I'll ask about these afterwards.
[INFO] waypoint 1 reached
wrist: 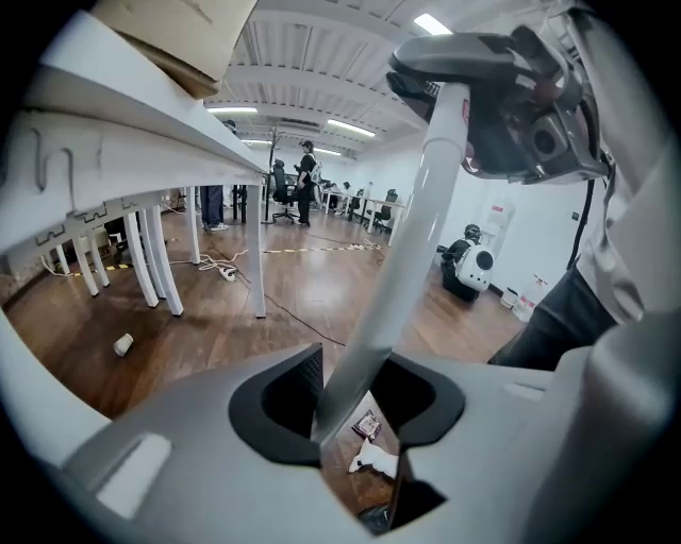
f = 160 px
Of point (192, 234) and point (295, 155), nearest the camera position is point (192, 234).
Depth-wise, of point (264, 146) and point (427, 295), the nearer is point (427, 295).
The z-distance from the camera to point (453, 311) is 123 cm.
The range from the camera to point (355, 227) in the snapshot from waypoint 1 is 373 cm.
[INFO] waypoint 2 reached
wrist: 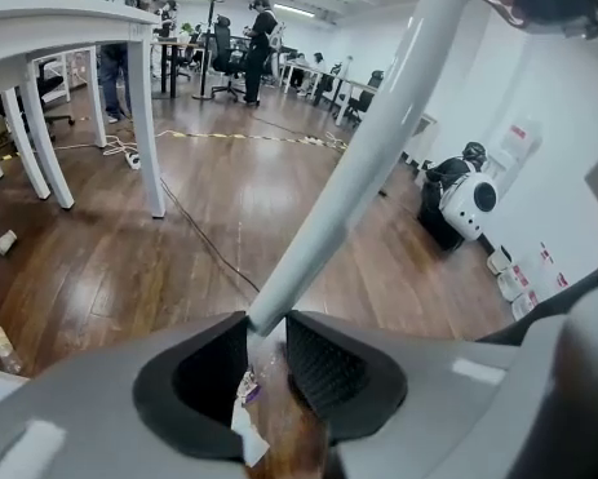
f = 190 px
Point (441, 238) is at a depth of 140 cm.
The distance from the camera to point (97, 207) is 61 cm.
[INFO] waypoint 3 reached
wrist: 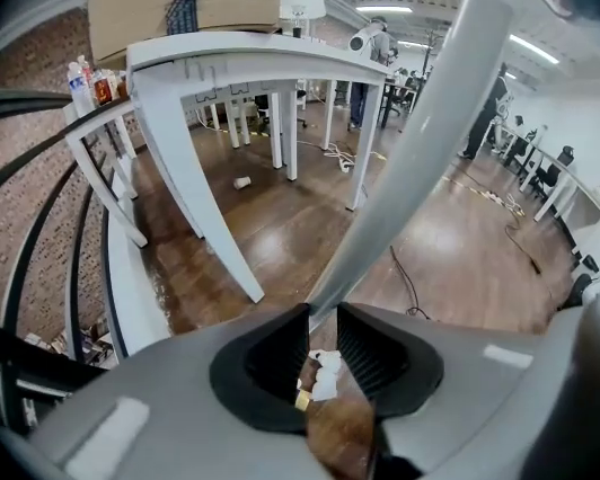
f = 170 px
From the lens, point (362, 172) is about 80 cm away.
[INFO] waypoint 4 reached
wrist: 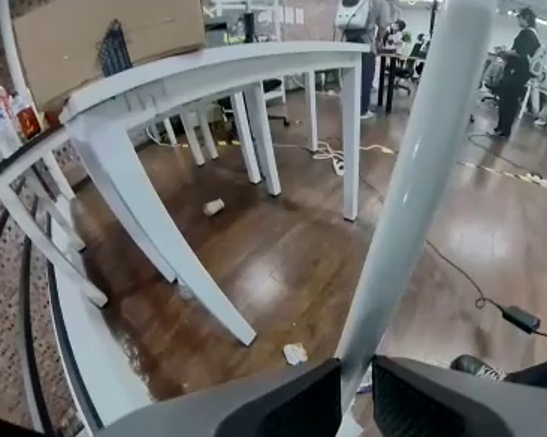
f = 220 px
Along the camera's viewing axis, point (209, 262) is 107 cm out.
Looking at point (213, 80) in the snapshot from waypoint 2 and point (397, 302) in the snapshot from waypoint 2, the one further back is point (213, 80) in the snapshot from waypoint 2.
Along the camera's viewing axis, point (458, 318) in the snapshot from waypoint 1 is 115 cm out.
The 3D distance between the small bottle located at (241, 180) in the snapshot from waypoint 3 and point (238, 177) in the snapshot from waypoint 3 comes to 18 cm.
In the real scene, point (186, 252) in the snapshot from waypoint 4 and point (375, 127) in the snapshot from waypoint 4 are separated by 229 cm, point to point.
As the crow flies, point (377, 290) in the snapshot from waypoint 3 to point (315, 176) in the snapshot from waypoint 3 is 94 cm.
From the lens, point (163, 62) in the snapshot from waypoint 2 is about 166 cm away.
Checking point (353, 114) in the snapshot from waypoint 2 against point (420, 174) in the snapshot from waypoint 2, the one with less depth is point (420, 174) in the snapshot from waypoint 2.
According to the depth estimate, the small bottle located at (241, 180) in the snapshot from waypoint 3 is 113 cm from the camera.
